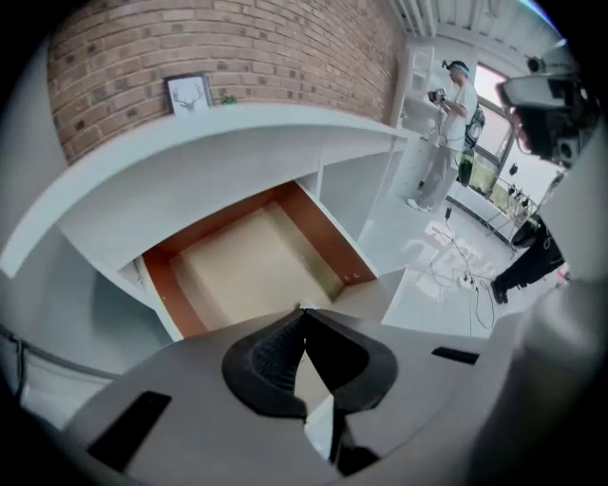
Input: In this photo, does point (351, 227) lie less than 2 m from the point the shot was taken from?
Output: Yep.
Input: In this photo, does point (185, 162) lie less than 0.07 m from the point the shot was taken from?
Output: Nope.
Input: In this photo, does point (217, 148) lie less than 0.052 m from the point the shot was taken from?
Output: Nope.
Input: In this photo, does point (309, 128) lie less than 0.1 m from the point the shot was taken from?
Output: Nope.
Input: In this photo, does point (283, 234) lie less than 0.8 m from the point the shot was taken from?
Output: Yep.
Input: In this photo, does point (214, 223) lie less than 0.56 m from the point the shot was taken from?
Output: Yep.
